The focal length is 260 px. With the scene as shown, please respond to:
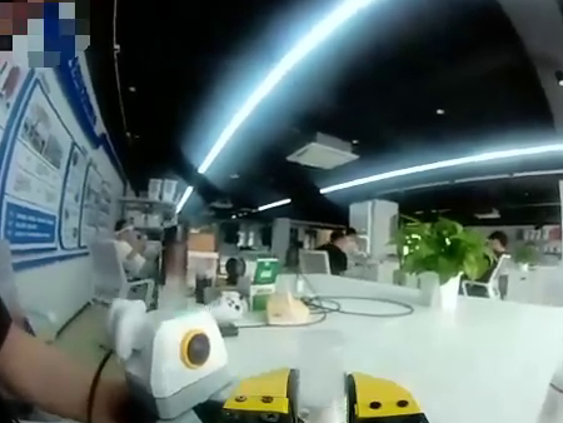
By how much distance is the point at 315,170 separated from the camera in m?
4.86

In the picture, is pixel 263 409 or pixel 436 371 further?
pixel 436 371

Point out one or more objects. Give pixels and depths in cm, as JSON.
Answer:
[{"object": "cover", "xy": [320, 419], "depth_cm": 9.8}]

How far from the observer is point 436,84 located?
7.419 feet

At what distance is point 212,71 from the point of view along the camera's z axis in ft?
8.71

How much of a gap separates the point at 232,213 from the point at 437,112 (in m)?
4.69

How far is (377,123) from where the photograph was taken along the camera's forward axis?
324.1cm

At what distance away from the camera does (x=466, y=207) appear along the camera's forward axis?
4628 mm

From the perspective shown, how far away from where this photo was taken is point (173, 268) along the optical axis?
670 mm

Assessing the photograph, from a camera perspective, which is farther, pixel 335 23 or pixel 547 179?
pixel 547 179

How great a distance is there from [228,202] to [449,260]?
5730 mm

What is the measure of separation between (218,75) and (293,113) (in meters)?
1.14

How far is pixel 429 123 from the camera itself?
292.5cm

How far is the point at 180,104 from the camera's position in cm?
327.3

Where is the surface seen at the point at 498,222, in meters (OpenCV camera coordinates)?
(4.568, 0.075, 4.272)

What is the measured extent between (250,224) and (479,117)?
16.123ft

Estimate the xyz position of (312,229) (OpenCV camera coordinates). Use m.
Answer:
(0.680, 0.403, 5.861)

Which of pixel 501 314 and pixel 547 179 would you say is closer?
pixel 501 314
